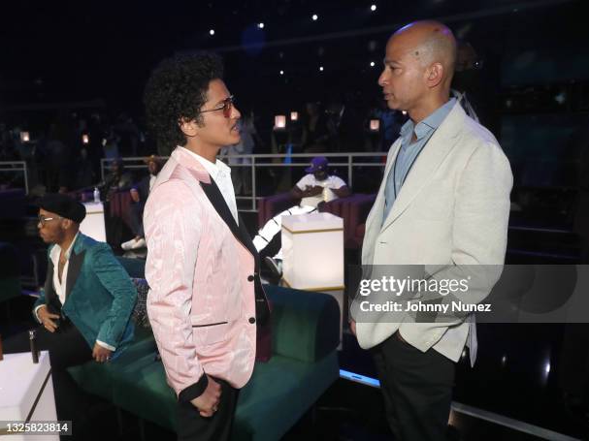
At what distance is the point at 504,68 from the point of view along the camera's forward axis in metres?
8.63

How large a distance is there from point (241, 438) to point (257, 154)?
8718 millimetres

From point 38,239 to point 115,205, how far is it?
1961 mm

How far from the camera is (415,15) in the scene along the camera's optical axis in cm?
1199

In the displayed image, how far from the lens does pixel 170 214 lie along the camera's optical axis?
4.53 feet

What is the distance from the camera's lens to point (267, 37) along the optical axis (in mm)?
16064

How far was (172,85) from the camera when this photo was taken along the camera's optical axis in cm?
157

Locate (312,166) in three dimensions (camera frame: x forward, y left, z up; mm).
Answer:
(6582, -284, 838)

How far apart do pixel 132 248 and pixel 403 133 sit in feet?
20.7

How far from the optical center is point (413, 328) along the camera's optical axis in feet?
5.40

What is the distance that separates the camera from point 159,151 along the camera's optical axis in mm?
1647

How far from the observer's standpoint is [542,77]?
8237 mm

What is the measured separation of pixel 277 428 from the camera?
229cm

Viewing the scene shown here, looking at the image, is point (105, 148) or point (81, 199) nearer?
point (81, 199)

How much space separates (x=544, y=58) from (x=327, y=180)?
16.9 feet

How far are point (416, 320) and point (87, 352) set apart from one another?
2.32 metres

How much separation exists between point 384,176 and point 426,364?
0.85m

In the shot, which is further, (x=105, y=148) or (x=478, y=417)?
(x=105, y=148)

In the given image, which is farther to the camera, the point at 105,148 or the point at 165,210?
the point at 105,148

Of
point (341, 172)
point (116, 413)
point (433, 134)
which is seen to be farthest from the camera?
point (341, 172)

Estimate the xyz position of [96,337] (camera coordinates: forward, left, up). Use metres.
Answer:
(2.77, 1.29, -0.76)

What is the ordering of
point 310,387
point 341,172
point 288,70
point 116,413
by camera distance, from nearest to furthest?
point 310,387 < point 116,413 < point 341,172 < point 288,70

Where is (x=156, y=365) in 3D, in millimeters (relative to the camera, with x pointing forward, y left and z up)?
(2712, 876, -926)
